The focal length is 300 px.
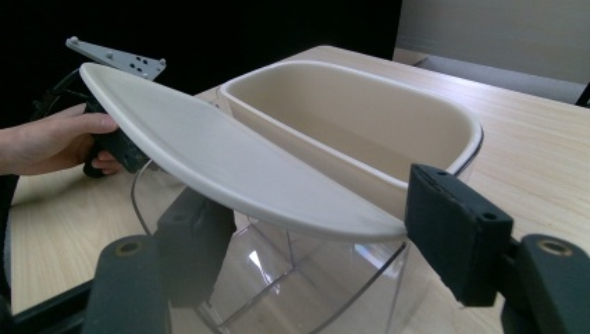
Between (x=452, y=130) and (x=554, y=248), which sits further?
(x=452, y=130)

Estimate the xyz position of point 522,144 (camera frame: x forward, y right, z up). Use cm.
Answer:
(34.2, 26.0, 2.6)

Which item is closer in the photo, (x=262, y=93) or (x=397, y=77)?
(x=262, y=93)

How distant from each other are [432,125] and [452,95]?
12.91 inches

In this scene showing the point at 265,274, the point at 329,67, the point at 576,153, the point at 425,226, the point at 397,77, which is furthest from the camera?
the point at 397,77

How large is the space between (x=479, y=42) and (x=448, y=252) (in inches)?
73.62

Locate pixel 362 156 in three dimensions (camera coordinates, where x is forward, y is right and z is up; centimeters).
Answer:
(22.7, 5.1, 0.8)

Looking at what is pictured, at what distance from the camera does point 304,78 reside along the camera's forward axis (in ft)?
0.77

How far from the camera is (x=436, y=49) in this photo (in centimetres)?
174.5

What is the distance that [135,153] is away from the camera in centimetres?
30.6

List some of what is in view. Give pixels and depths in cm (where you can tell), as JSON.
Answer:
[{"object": "cream insert", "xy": [362, 117], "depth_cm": 21.3}, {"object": "clear wall", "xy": [306, 279]}, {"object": "lid", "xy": [230, 163]}]

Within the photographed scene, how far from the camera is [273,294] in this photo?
23.5cm

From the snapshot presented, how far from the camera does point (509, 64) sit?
4.931ft

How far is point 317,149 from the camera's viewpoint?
146mm

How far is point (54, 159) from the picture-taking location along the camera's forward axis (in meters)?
0.34

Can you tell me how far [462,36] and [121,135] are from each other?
5.934 feet

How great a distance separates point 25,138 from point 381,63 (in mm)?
537

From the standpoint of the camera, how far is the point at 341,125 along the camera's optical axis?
0.23 metres
